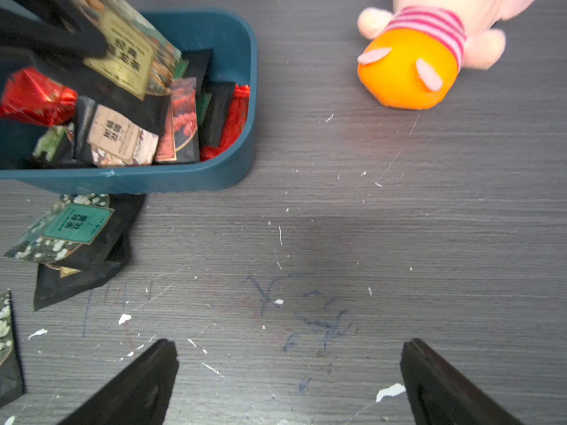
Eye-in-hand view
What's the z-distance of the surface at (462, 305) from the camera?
About 7.6 inches from the camera.
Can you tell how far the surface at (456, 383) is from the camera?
Somewhere near 2.6 inches.
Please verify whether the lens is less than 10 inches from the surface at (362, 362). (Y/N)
Y
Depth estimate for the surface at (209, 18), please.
Roughly 9.2 inches from the viewpoint.
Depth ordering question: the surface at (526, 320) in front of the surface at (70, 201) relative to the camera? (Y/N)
Y
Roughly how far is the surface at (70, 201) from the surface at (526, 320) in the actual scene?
Somewhere around 16.7 inches.
